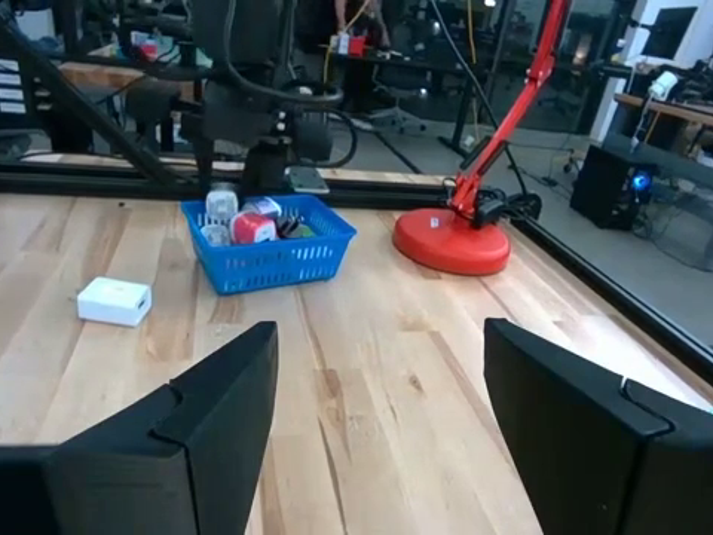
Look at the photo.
Operator: Distance to the spot at column 658, row 92 exceeds distance to the spot at column 27, row 63 by how much?
Robot: 2.806 m.
Operator: Distance to the spot at column 646, row 45 exceeds distance to the spot at column 496, row 367 by how much?
Robot: 3.559 m.
Operator: Distance to the spot at column 421, row 238 exceeds distance to the spot at column 69, row 241 by how much?
Robot: 0.081 m.
Operator: the depth at the spot at column 679, row 143?
Robot: 3.420 m.
Operator: need distance the spot at column 679, row 143 to the spot at column 646, row 45
Robot: 0.842 m.
